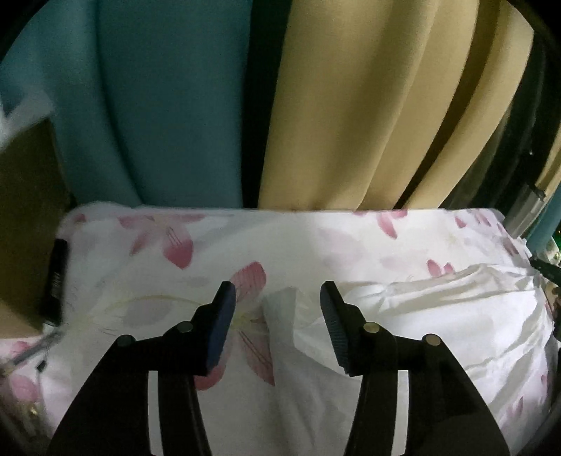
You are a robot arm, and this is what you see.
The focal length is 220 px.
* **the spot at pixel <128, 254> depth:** 0.154 m
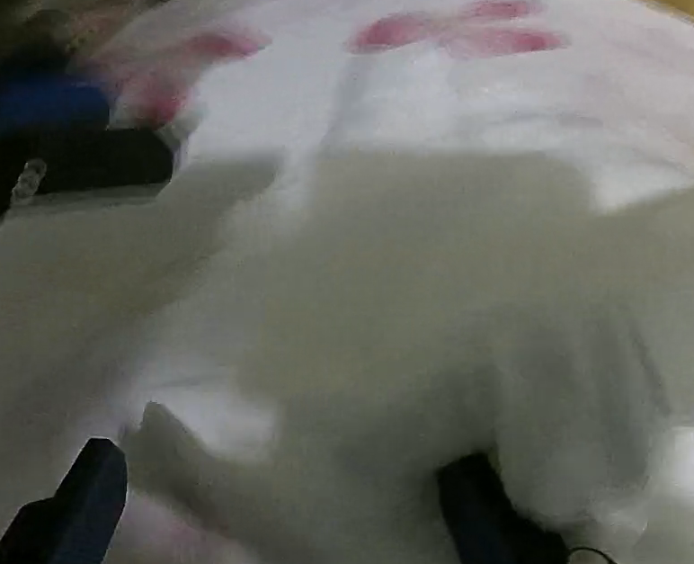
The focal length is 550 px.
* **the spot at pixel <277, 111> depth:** 0.225 m
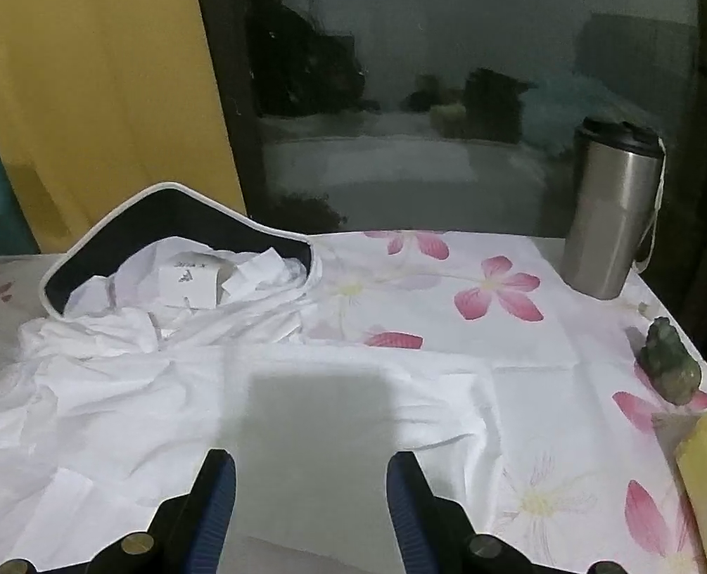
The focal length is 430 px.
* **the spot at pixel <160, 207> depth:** 0.388 m
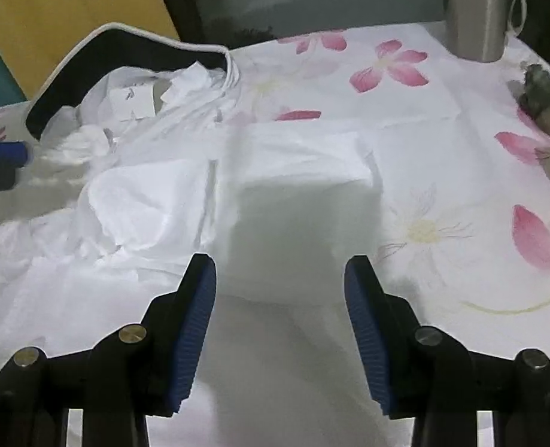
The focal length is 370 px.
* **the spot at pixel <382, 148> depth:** 0.272 m
